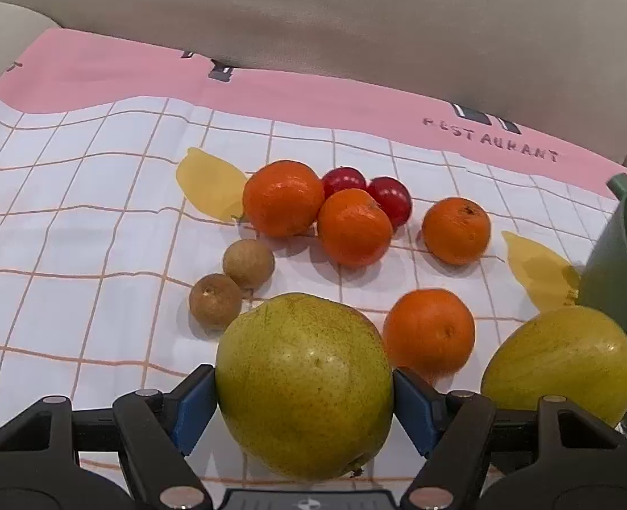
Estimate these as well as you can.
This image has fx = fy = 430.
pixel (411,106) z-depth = 40.3 centimeters.
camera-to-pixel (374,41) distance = 41.2 centimeters.
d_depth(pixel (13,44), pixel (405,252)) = 5.3 centimeters.
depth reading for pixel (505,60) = 42.1 centimeters.
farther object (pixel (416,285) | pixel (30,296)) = Pixel (416,285).
